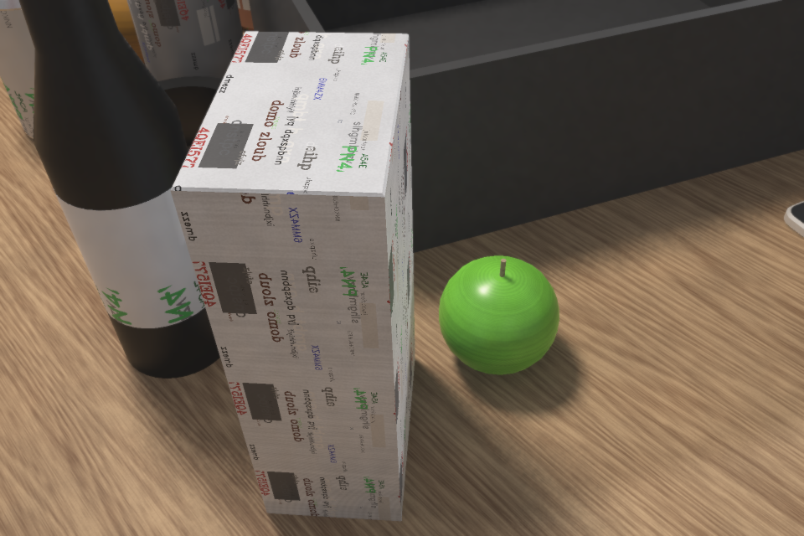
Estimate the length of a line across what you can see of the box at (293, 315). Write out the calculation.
Physical size ~ 20.5 cm
Opposite edges: (288, 32), (297, 514)
Apparent size = sqrt((297 - 288)**2 + (514 - 32)**2) = 482 px
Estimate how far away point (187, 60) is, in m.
0.533
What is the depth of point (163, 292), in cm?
36.0
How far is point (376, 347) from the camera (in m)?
0.257
